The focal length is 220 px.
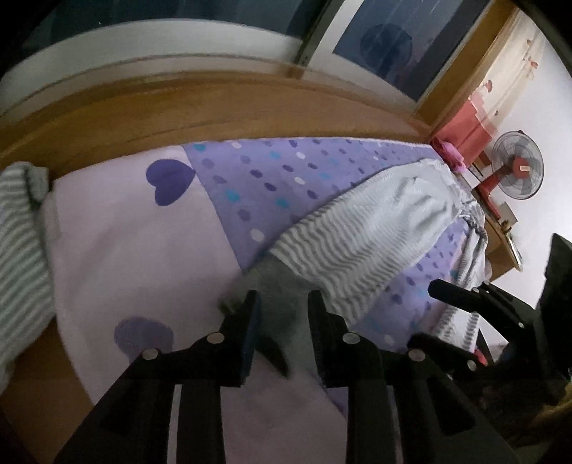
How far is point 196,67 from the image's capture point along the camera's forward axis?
6.66 inches

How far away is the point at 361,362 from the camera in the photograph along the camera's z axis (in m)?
0.064

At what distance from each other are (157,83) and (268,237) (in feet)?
0.522

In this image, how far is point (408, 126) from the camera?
51.3 centimetres

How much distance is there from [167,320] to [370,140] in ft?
1.472

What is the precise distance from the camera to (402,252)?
0.235 meters

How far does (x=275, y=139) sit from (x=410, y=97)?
0.699 m

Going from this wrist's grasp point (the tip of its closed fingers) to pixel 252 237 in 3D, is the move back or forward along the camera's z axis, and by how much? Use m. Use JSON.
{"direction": "forward", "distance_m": 0.034}

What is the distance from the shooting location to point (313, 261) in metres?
0.171

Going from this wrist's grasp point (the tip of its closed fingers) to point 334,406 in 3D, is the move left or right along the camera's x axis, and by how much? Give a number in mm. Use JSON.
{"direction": "right", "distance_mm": 35}

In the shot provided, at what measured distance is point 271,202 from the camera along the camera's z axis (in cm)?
19.2

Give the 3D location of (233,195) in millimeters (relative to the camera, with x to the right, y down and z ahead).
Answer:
(-42, -37, 176)

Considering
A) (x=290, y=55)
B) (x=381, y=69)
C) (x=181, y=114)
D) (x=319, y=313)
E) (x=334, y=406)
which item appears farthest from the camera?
(x=381, y=69)

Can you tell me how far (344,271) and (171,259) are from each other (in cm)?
13.5

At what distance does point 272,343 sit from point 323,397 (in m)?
0.055

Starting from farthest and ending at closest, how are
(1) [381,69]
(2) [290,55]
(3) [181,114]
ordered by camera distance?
(1) [381,69]
(2) [290,55]
(3) [181,114]

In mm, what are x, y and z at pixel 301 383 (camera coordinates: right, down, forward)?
(11, 94, 123)

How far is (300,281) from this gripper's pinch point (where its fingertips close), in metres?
0.029

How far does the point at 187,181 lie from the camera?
15.8cm

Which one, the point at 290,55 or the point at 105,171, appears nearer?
the point at 105,171

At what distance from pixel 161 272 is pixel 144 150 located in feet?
0.369

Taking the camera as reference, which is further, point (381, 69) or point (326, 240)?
point (381, 69)

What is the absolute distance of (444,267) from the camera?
10.60 inches

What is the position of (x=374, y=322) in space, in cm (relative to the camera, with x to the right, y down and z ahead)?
(7.7, 7.1, 17.0)

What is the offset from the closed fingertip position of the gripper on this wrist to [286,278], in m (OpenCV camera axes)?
(0.001, -0.009, 0.022)

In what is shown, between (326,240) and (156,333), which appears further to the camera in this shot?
(326,240)

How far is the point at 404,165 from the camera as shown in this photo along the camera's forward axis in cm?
40.7
